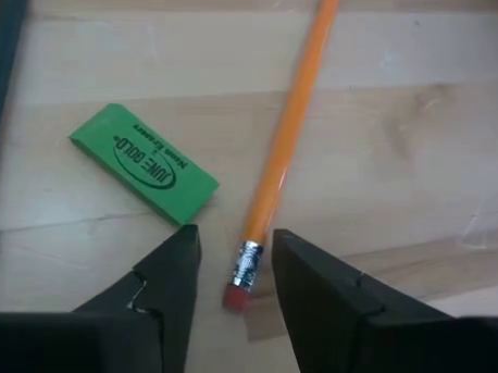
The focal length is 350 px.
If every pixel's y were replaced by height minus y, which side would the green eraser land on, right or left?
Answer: left
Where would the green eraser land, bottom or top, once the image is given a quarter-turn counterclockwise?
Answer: bottom
